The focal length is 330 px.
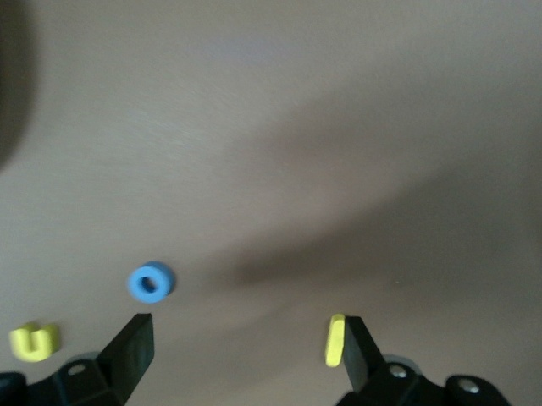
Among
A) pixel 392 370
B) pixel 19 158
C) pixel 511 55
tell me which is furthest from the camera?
pixel 19 158

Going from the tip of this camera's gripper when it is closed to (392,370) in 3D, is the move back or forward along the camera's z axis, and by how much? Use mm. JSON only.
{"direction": "back", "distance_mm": 59}

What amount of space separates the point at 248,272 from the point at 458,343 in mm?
143

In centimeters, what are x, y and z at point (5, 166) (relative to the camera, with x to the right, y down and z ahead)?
(-16.6, -2.4, 20.2)

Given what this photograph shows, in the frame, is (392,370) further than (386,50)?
No

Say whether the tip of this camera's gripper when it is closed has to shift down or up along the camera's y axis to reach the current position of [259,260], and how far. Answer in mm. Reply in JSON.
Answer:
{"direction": "up", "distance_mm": 25}

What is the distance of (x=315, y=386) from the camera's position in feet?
0.730

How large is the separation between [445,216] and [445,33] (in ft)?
0.328

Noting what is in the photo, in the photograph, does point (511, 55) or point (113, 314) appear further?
point (113, 314)

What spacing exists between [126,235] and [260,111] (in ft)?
0.375

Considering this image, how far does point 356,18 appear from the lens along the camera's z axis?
0.564 ft

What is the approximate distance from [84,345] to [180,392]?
0.246 ft

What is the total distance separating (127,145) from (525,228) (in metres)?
0.240

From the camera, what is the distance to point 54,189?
0.667 feet

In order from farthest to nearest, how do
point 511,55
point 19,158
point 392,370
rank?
1. point 19,158
2. point 511,55
3. point 392,370

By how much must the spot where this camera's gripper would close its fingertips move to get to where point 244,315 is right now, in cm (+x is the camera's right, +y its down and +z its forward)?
(-0.8, 1.3, 5.0)

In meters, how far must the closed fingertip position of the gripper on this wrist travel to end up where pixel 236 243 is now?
0.055

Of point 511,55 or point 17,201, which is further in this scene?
point 17,201

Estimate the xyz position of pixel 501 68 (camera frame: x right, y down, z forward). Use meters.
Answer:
(0.122, -0.073, 0.173)

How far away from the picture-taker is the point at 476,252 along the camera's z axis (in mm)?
195

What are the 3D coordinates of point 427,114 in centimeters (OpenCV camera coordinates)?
(8.5, -5.0, 18.0)

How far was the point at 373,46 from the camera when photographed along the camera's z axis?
0.572ft

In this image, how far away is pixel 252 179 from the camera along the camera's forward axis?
0.194 metres

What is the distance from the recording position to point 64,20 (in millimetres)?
181

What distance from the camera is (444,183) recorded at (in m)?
0.188

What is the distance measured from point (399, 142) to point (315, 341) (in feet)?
0.446

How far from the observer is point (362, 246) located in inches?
7.83
